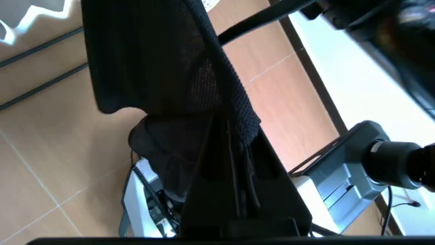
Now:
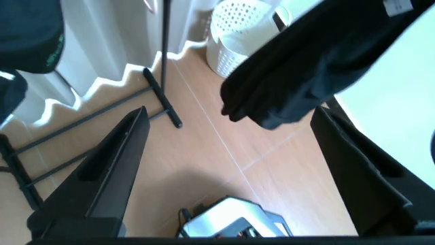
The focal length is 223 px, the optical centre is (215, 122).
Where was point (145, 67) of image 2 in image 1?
out of view
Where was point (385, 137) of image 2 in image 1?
[343, 82]
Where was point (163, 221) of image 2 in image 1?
[121, 161]
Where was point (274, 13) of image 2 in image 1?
out of view
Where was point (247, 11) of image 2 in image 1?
out of view
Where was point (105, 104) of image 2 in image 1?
[46, 39]
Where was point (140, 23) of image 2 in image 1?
out of view
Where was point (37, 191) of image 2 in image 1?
out of view
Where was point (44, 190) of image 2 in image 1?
out of view
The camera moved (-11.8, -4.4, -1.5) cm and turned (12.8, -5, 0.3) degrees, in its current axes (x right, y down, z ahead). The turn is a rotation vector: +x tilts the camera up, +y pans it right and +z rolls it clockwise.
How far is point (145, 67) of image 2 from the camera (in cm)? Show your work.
In image 1: out of view, so can't triangulate
Estimated depth ≈ 127.4 cm
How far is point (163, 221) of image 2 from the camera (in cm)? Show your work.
In image 1: (121, 161)
Lens distortion: small
Corrected for the turn = (121, 161) rotated by (-12.8, 5, -0.3) degrees = (138, 214)
Parallax in x = 138 − 163 = -25 px
Pixels from centre = 138 − 215 = -77 px
Depth = (focal length × move right − pixels from centre × move ahead) / parallax = (223 × (-11.8) − (-77) × (-1.5)) / (-25) = (-2631.4 − 115.5) / (-25) = -2746.9 / (-25) = 109.9 cm
